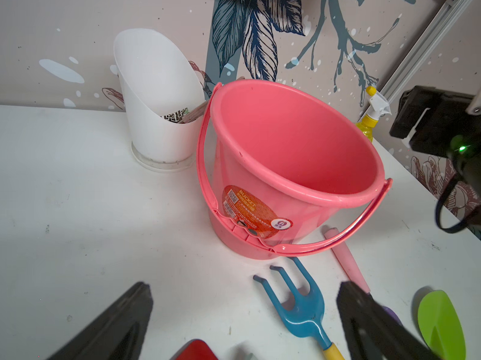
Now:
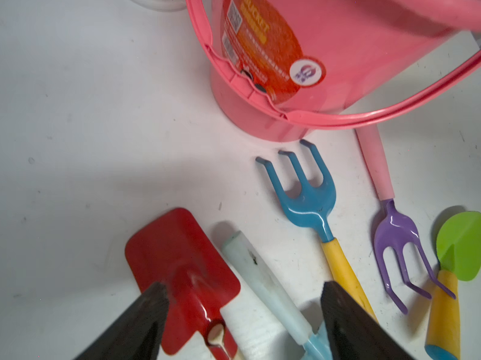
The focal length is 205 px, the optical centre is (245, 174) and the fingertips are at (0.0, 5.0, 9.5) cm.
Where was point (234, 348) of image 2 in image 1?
out of view
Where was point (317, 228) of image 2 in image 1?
[315, 335]
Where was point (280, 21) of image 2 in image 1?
[262, 203]
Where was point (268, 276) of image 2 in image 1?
out of view
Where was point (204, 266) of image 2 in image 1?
out of view
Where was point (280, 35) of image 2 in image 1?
[262, 209]
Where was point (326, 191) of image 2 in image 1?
[315, 298]
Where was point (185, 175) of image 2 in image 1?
[197, 305]
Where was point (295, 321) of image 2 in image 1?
out of view
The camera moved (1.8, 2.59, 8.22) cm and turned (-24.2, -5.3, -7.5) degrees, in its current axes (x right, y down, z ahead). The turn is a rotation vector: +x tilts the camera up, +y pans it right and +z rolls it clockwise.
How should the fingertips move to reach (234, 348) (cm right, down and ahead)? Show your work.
Match in image 1: out of view, so can't triangulate
Depth by eye: about 15.8 cm
Right of the camera: about -0.9 cm
Down from the camera: about 12.6 cm
From the fingertips = (right, down, depth) - fingertips = (-0.9, 12.6, 15.8) - (0.0, 5.0, 9.5) = (-0.9, 7.6, 6.3) cm
Between the fingers? no
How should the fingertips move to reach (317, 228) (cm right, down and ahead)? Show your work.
Match in image 1: (315, 335)
Lens distortion: small, but non-square pixels can throw off triangulation
Depth by eye: about 21.7 cm
Right of the camera: about 7.6 cm
Down from the camera: about 5.4 cm
From the fingertips = (right, down, depth) - fingertips = (7.6, 5.4, 21.7) - (0.0, 5.0, 9.5) = (7.6, 0.4, 12.2) cm
Between the fingers? no
